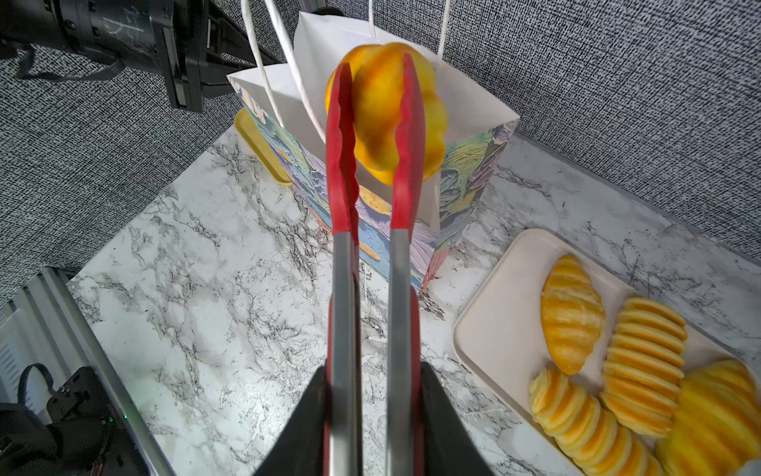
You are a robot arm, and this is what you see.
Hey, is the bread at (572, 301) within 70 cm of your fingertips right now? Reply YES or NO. YES
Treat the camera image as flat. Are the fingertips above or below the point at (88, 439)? In the camera image, the fingertips are above the point at (88, 439).
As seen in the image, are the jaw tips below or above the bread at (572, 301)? In the image, the jaw tips are below the bread at (572, 301).
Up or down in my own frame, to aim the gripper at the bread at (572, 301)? In the end effector's frame, the vertical direction toward the bread at (572, 301) is down.
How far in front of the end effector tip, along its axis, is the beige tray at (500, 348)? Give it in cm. About 19.8 cm along the axis.
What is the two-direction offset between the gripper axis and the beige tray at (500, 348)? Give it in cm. You'd move 17.5 cm right and 20.8 cm down.
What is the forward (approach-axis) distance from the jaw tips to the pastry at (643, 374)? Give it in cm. About 14.3 cm, forward only.
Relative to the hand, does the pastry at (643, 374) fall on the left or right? Right, that's it.
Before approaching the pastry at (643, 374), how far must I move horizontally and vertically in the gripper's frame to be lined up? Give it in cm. The gripper should go 30.8 cm right and 18.2 cm down.
